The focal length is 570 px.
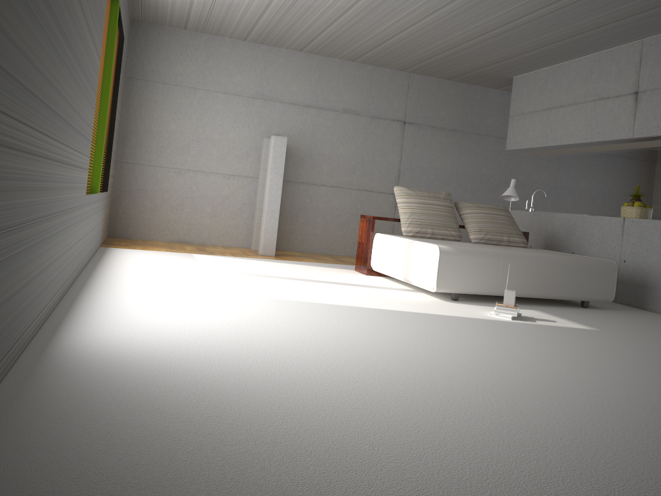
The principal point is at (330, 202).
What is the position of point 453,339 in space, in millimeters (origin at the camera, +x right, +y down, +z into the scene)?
(807, 899, 3746)

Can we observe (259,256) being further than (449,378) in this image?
Yes

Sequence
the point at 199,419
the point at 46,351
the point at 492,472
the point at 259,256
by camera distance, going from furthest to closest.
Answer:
the point at 259,256 > the point at 46,351 > the point at 199,419 > the point at 492,472

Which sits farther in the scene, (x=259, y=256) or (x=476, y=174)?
(x=476, y=174)

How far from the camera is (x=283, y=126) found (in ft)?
29.3

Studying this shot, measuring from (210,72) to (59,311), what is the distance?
5818mm

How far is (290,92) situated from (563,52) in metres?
3.98

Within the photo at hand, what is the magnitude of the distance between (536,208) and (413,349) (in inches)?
308

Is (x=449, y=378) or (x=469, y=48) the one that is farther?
(x=469, y=48)

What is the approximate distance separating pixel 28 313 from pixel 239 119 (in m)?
6.43

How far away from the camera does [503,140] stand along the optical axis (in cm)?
1017

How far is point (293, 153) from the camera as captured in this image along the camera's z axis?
8987mm

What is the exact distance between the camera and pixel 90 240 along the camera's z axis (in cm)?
533

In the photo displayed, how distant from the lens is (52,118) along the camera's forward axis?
262 cm

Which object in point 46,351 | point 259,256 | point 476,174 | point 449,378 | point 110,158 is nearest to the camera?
point 46,351

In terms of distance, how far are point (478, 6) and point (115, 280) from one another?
469cm

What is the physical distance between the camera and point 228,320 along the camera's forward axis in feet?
11.8

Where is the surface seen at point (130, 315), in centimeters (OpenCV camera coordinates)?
(-121, 68, 344)

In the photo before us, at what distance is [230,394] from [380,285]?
394 cm

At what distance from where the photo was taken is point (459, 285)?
214 inches

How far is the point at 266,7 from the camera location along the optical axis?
707 cm

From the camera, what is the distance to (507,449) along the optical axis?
2.01 metres

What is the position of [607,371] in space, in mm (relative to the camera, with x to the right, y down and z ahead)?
(1608, 982, 3310)
